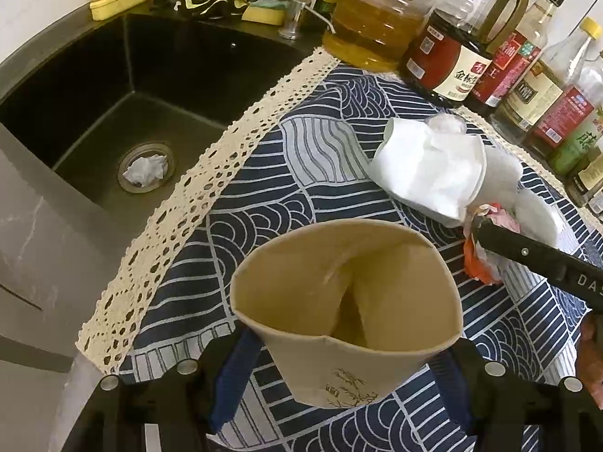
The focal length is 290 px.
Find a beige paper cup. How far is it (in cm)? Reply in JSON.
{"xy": [351, 305], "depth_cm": 13.5}
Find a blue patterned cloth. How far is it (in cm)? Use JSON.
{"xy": [304, 174], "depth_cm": 21.6}
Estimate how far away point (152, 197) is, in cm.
36.5
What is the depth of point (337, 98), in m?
0.274
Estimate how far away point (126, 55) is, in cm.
35.1
